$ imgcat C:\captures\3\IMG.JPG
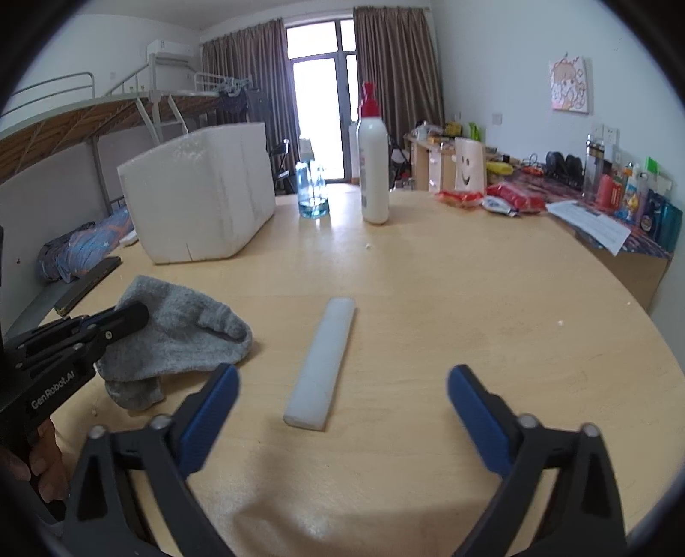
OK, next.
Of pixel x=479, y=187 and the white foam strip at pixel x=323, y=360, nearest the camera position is the white foam strip at pixel x=323, y=360.
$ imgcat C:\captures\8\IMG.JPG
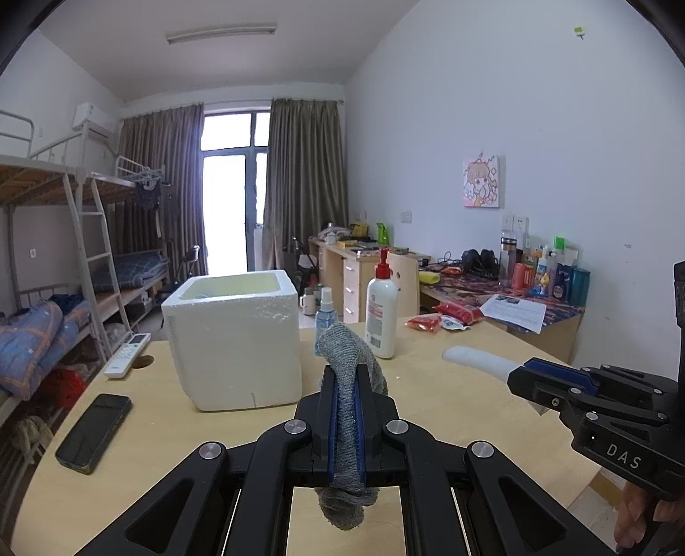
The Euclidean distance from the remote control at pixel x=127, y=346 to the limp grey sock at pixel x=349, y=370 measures 58.2 cm.
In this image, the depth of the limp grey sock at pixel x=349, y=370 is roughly 11.0 cm.
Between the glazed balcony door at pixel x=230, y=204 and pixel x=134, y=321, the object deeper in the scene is the glazed balcony door at pixel x=230, y=204.
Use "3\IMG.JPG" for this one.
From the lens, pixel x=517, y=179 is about 65.4 cm away.
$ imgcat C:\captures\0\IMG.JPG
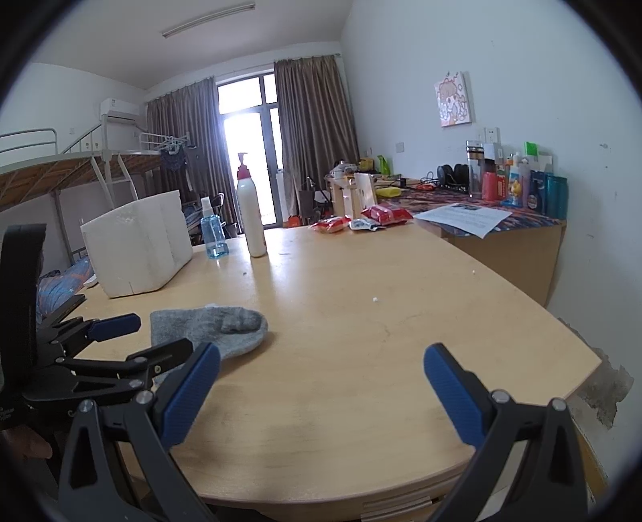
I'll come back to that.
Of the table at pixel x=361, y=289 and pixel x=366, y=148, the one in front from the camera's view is the table at pixel x=361, y=289.
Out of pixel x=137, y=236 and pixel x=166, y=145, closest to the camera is pixel x=137, y=236.
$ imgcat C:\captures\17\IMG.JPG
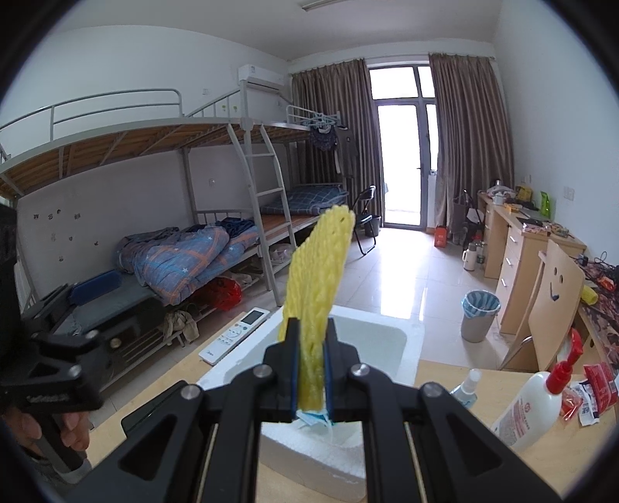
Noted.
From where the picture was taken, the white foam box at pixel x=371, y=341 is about 25.1 cm away.
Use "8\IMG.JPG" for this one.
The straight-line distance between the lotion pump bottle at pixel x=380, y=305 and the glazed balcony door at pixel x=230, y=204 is 359.0 cm.
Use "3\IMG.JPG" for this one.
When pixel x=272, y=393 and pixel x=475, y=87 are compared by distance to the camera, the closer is pixel x=272, y=393.
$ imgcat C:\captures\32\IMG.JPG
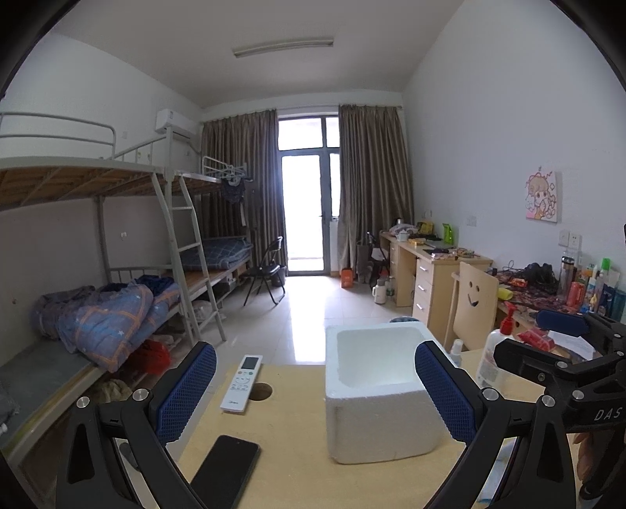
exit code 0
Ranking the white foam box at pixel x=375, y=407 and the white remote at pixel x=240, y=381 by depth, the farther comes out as the white remote.
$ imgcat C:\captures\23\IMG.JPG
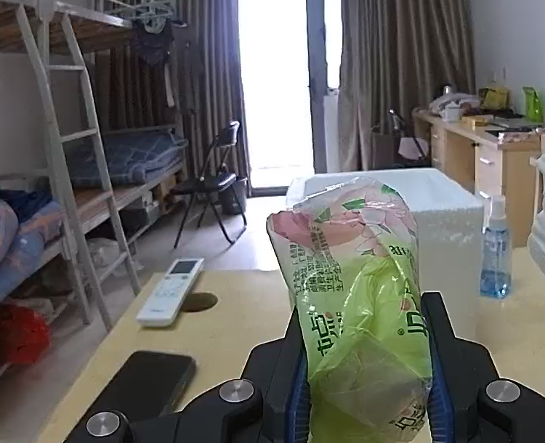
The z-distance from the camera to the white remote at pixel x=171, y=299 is 56.5 cm.
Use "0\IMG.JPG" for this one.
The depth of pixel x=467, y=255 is 34.5 cm.
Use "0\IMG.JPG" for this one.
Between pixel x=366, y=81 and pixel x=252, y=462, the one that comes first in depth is pixel x=252, y=462.
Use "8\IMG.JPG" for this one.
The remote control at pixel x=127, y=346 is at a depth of 44.6 cm.
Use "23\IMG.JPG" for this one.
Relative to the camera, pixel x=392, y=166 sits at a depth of 324.9 cm.
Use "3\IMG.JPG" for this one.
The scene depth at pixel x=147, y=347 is 14.1 cm.
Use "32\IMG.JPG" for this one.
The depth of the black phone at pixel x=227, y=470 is 25.2 cm.
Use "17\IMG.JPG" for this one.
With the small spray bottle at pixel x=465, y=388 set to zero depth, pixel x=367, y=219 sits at 247.0 cm.
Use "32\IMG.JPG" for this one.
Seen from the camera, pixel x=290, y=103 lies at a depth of 315.1 cm.
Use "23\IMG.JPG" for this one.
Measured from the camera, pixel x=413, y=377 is 8.7 cm away.
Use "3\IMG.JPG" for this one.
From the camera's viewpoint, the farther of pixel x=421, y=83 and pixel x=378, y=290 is pixel x=421, y=83.
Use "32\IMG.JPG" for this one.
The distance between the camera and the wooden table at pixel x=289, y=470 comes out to 27.2 cm.
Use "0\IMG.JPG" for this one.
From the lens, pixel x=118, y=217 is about 29.9 cm away.
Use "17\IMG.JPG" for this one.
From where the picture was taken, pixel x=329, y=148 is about 257.0 cm away.
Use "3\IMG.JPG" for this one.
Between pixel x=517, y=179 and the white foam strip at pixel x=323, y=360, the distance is 86.1 cm.
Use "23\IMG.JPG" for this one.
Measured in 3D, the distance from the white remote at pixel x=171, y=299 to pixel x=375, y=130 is 315.1 cm.
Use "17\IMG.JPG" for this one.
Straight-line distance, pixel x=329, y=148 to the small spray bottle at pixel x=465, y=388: 281.0 cm.
